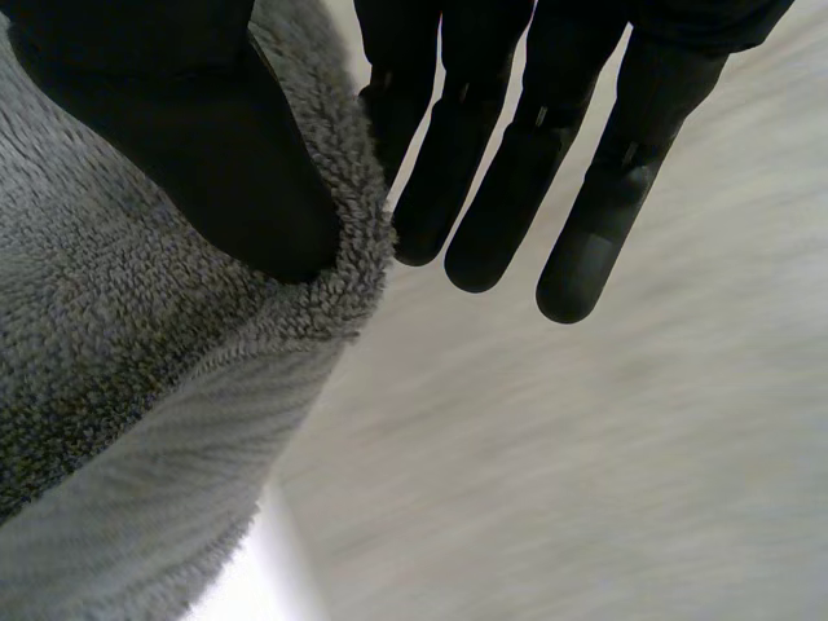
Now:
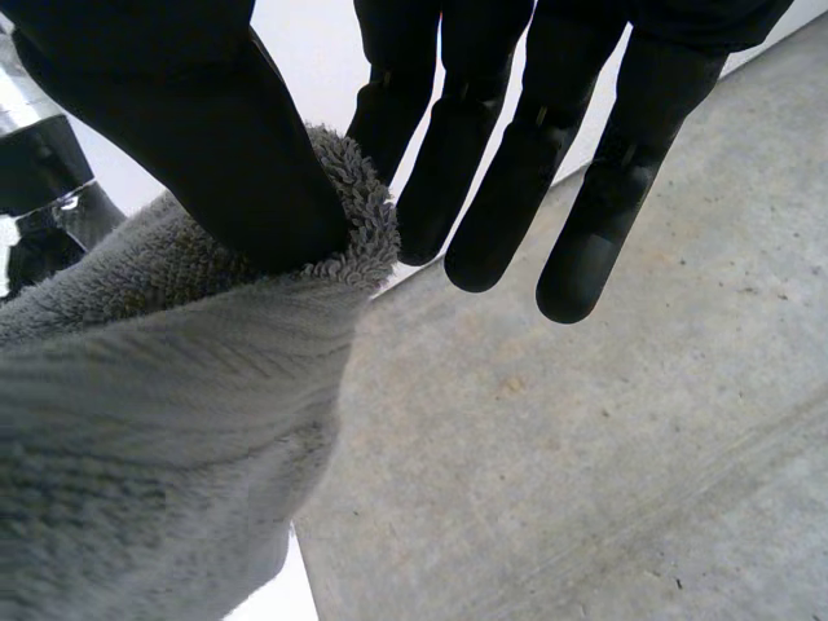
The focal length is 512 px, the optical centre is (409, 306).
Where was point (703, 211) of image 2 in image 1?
out of view
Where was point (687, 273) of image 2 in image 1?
out of view
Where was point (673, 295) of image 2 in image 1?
out of view
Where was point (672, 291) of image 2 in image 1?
out of view
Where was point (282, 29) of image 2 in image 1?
out of view
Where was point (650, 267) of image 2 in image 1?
out of view
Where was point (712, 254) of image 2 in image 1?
out of view
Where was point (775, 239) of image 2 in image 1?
out of view
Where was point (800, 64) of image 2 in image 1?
out of view
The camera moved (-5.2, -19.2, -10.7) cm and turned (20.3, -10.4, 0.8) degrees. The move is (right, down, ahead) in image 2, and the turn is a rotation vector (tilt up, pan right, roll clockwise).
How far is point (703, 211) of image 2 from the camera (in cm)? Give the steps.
In image 1: out of view, so can't triangulate
Depth by eye ≈ 84.5 cm
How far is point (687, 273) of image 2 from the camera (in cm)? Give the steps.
In image 1: out of view, so can't triangulate
Depth by eye ≈ 79.0 cm
